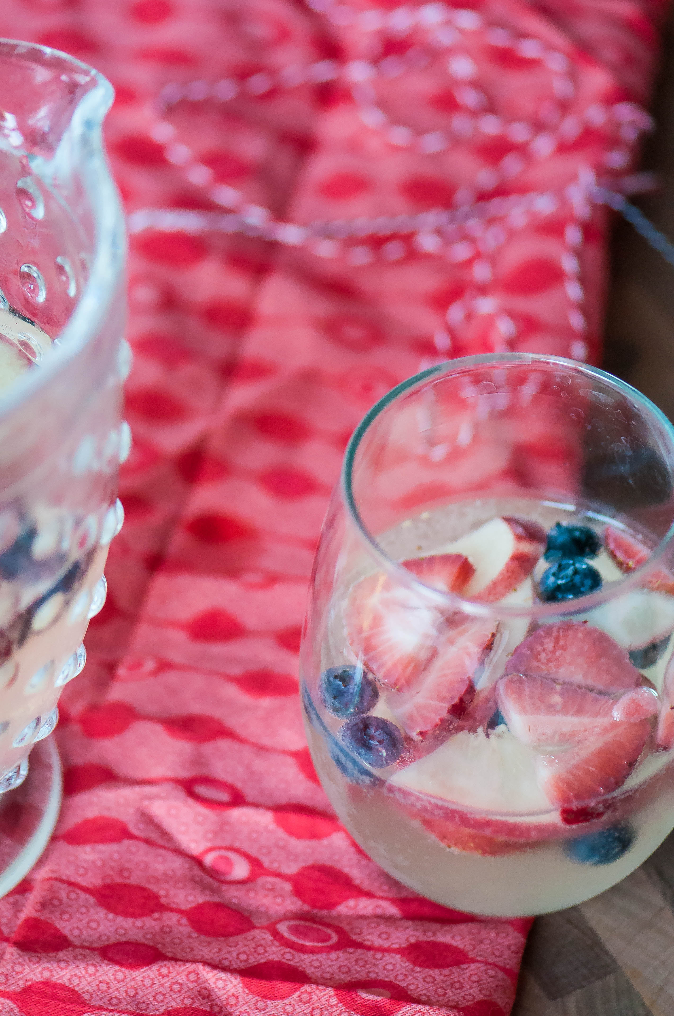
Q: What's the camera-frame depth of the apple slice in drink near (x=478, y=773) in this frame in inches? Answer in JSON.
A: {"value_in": 13.8}
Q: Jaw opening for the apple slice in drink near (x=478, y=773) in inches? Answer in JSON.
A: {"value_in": 0.7}
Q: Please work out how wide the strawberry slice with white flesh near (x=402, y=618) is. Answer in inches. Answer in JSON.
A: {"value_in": 0.9}
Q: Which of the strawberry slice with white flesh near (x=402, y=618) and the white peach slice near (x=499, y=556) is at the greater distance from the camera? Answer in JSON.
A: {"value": "white peach slice"}
